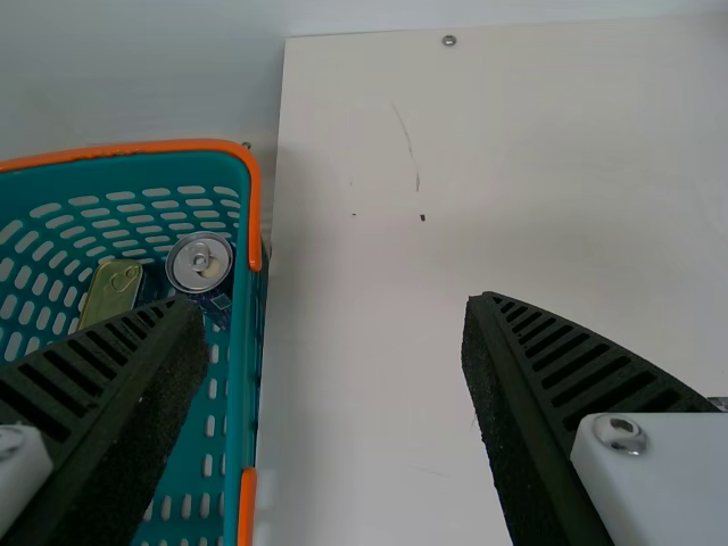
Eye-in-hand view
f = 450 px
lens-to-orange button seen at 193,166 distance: No orange button in this image.
nearer of pixel 554,520 and pixel 175,206: Pixel 554,520.
gold-topped tin pixel: 112,291
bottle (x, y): Not in view.
measured depth of the basket seen at 245,375: 27 centimetres.
